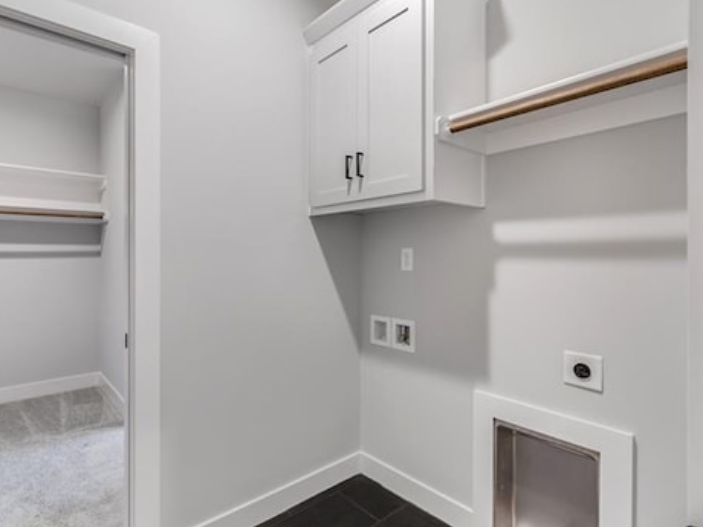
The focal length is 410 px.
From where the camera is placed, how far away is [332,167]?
6.19 feet

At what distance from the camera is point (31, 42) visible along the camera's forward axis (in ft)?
8.26

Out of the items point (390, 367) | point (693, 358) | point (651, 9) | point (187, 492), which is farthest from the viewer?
point (390, 367)

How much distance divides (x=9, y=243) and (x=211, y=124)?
8.92 ft

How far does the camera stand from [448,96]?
157 centimetres

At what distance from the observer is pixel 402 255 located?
212 centimetres

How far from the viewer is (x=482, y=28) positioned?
1.73 meters

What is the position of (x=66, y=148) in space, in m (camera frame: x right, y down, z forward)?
(-2.53, -1.02, 3.41)

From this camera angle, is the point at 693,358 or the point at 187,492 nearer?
the point at 693,358

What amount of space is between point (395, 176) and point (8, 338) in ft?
11.5

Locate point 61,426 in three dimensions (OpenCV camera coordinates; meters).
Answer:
(-2.07, 1.16, 2.79)

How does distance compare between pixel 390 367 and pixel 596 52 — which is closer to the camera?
pixel 596 52

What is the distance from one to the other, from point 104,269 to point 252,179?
97.9 inches

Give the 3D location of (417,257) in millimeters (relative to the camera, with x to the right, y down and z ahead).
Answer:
(319, -34, 2053)

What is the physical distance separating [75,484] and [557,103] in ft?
9.32

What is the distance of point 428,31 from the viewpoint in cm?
152

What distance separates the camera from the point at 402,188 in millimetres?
1609

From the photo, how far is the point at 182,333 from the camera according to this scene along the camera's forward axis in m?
1.63

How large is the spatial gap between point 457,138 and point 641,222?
0.66 m

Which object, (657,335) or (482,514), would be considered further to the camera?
(482,514)

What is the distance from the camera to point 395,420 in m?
2.18

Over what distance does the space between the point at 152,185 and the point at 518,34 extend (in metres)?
1.58

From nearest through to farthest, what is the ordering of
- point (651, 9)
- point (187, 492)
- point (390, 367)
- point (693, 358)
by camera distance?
point (693, 358), point (651, 9), point (187, 492), point (390, 367)
